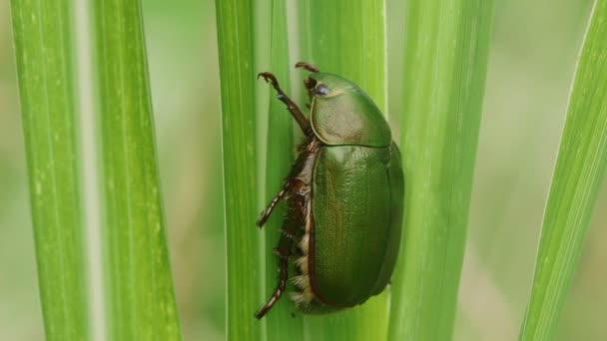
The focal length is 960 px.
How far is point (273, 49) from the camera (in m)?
0.070
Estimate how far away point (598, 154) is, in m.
0.072
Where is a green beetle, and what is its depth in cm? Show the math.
Pixel: (338, 198)
Opposite edges: (334, 310), (342, 79)
Size in pixels = √((342 - 334)² + (310 - 79)²) = 231 px
Real size ≈ 2.0 cm
Depth = focal length · real size / size in pixels = 960 · 2.0 / 231 = 8.3 cm
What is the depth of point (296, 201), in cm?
8.3
